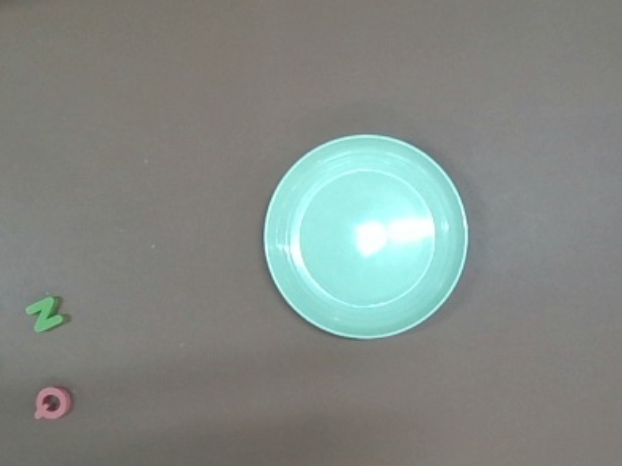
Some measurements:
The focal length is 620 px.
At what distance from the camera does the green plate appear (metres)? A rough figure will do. 0.62 m
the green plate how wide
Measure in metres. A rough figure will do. 0.20 m
